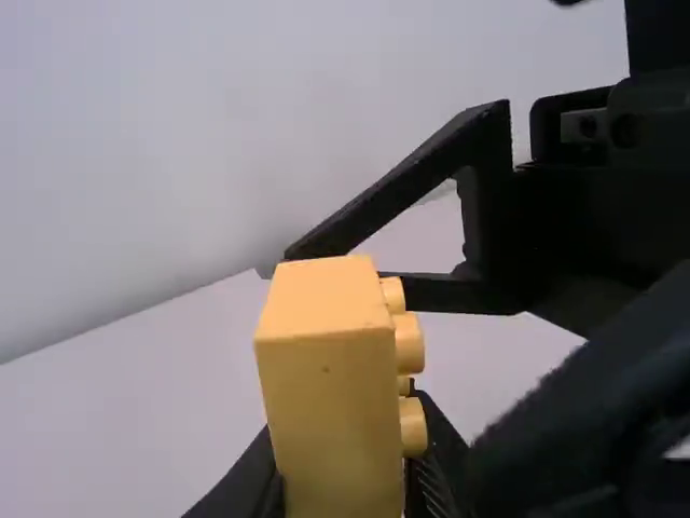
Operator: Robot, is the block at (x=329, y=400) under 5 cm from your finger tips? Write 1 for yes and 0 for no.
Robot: 1
